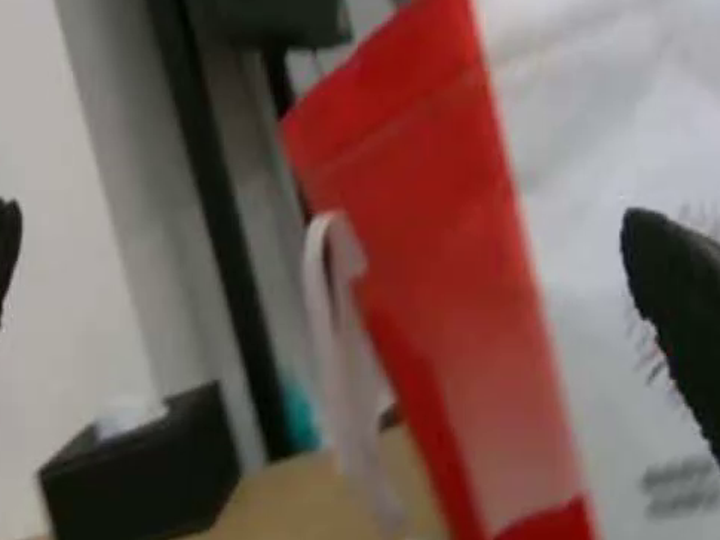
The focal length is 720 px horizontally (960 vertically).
Distance (the bag at (x=591, y=343), the surface at (x=576, y=454)) - 2.6 cm.
sensor-to-bag at (x=591, y=343) distance - 22.6 cm.
the surface at (x=538, y=374) camera range - 23.4 cm.
the surface at (x=498, y=247) observed depth - 23.6 cm.
camera depth of the surface at (x=618, y=367) - 22.5 cm.
the surface at (x=242, y=2) depth (from camera) - 83.9 cm.
the surface at (x=242, y=2)–the surface at (x=420, y=307) distance - 64.1 cm.
the surface at (x=420, y=307) distance from viewpoint - 27.2 cm.
